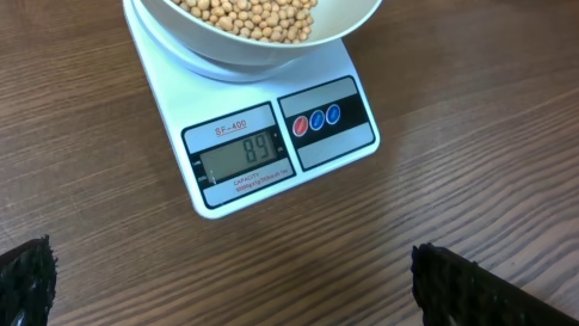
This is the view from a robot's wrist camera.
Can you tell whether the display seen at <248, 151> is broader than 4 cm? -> nope
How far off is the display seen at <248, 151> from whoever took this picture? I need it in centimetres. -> 26.0 cm
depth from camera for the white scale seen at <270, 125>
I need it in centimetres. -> 26.8 cm
